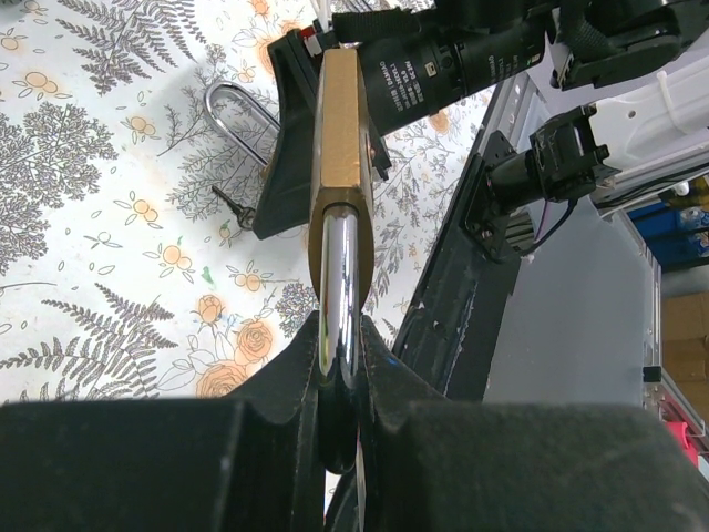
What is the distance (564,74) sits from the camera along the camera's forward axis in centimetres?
24.5

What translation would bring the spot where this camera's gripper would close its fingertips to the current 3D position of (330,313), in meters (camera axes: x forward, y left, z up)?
(-0.058, 0.002, 0.009)

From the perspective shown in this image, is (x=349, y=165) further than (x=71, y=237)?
No

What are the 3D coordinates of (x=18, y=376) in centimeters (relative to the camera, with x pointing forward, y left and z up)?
(22.4, 17.1, -5.6)

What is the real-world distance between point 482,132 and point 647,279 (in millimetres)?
547

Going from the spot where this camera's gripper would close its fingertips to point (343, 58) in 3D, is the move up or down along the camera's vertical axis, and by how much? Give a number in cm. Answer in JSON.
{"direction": "up", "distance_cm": 7.3}

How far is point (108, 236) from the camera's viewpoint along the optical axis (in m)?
0.267

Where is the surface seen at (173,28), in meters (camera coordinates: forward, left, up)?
(0.332, 0.133, 0.186)

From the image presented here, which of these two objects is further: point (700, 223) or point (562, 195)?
point (700, 223)

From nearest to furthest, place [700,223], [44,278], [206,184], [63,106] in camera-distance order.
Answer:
[44,278] < [63,106] < [206,184] < [700,223]

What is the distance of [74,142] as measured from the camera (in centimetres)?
26.9

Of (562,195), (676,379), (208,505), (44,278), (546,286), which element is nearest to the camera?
(208,505)

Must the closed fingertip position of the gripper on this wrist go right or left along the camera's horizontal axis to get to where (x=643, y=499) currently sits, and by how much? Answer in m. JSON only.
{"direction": "right", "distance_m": 0.022}

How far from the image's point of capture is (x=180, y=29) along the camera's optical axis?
0.335 metres

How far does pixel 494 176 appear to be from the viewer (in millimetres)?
540

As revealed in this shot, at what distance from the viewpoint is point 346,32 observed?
23.0cm

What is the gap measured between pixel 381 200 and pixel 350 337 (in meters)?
0.350

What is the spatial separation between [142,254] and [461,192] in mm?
371

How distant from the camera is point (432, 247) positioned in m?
0.463

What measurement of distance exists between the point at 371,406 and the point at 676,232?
2778mm

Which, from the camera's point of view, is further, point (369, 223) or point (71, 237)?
point (71, 237)

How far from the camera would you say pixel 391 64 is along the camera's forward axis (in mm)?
240

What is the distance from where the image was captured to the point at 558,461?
0.031m

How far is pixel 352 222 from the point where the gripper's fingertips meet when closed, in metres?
0.062

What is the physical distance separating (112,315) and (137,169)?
99 millimetres

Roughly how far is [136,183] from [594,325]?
659 mm

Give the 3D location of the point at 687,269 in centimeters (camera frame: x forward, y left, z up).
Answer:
(227.3, -181.0, 0.1)
